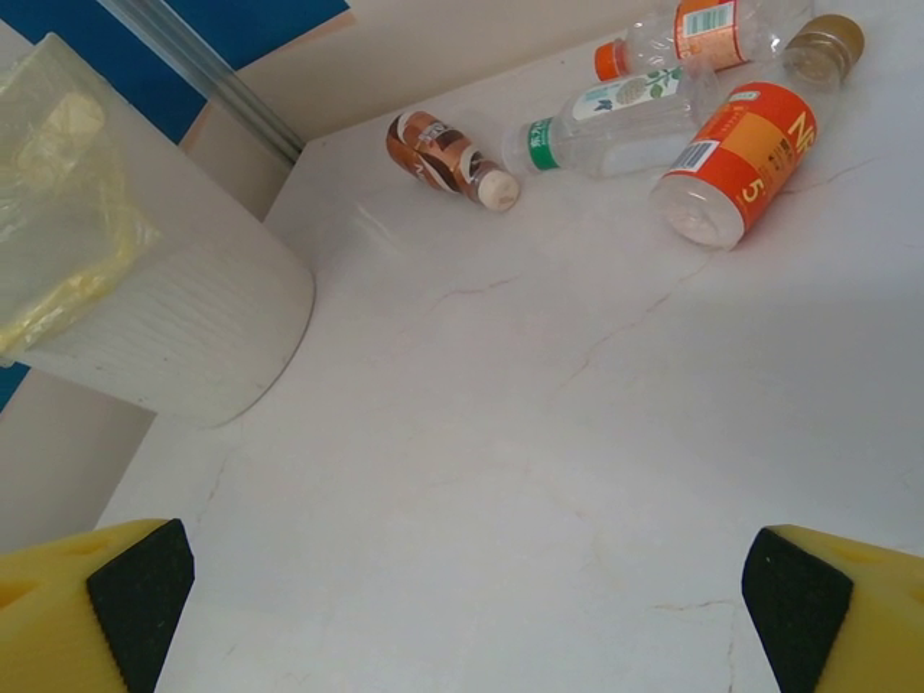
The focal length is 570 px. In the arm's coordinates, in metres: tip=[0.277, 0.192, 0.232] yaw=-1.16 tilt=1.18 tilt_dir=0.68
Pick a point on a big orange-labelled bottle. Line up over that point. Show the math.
Big orange-labelled bottle: at (737, 160)
Going straight down, the gripper lands at: (744, 680)
Offset right in the image: about 0.074 m
Offset up in the image: about 0.238 m
Image right, in the arm's axes = (cos(yaw), sin(yaw)) = (cos(-1.16), sin(-1.16)) = (0.399, -0.917)
Image up, in the arm's axes = (-sin(yaw), cos(yaw)) = (0.917, 0.399)
Move = offset right * image right + offset up * image up = 0.074 * (0.399, -0.917) + 0.238 * (0.917, 0.399) = (0.248, 0.027) m
Goal = tip + move = (0.277, 0.192) + (0.248, 0.027) = (0.525, 0.219) m
Distance to move = sqrt(0.248^2 + 0.027^2) = 0.249 m
Lined up already (within 0.02 m)? 0.249 >= 0.02, so no
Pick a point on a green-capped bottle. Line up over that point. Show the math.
Green-capped bottle: at (621, 119)
Going straight down, the gripper lands at: (744, 680)
Offset right in the image: about 0.023 m (measured in the arm's xy plane; from this camera angle, the point appears left of the landing spot)
Offset up in the image: about 0.330 m
Image right, in the arm's axes = (cos(yaw), sin(yaw)) = (cos(-1.16), sin(-1.16)) = (0.399, -0.917)
Image up, in the arm's axes = (-sin(yaw), cos(yaw)) = (0.917, 0.399)
Move = offset right * image right + offset up * image up = 0.023 * (0.399, -0.917) + 0.330 * (0.917, 0.399) = (0.312, 0.111) m
Goal = tip + move = (0.277, 0.192) + (0.312, 0.111) = (0.589, 0.303) m
Distance to move = sqrt(0.312^2 + 0.111^2) = 0.331 m
Lined up already (within 0.02 m)? 0.331 >= 0.02, so no
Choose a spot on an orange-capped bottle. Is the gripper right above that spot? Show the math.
Orange-capped bottle: at (693, 32)
Going straight down, the gripper lands at: (744, 680)
Offset right in the image: about 0.085 m (measured in the arm's xy plane; from this camera angle, the point appears left of the landing spot)
Offset up in the image: about 0.386 m
Image right, in the arm's axes = (cos(yaw), sin(yaw)) = (cos(-1.16), sin(-1.16)) = (0.399, -0.917)
Image up, in the arm's axes = (-sin(yaw), cos(yaw)) = (0.917, 0.399)
Move = offset right * image right + offset up * image up = 0.085 * (0.399, -0.917) + 0.386 * (0.917, 0.399) = (0.388, 0.076) m
Goal = tip + move = (0.277, 0.192) + (0.388, 0.076) = (0.665, 0.268) m
Distance to move = sqrt(0.388^2 + 0.076^2) = 0.395 m
Lined up (within 0.02 m)? 0.395 >= 0.02, so no
